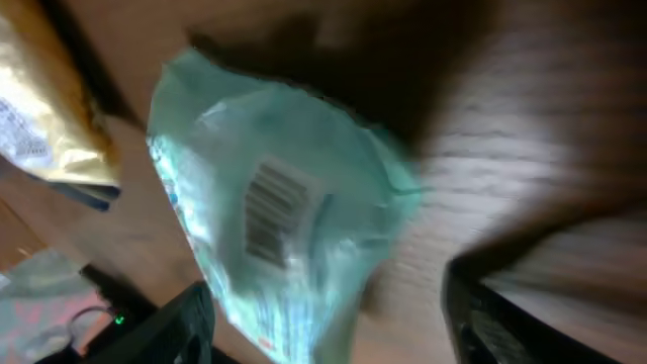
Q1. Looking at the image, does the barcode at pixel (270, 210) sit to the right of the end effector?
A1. no

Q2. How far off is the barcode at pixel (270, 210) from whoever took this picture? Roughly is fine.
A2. approx. 3in

